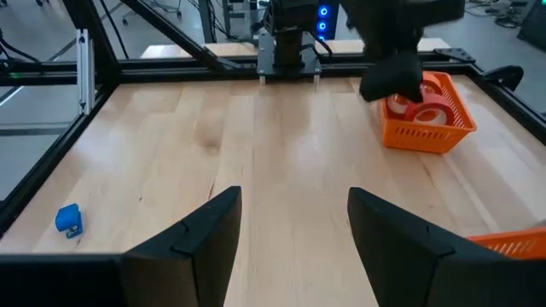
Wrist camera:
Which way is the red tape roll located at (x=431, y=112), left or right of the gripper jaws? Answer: Should be right.
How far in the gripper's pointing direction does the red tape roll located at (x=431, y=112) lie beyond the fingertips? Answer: Approximately 277 millimetres.
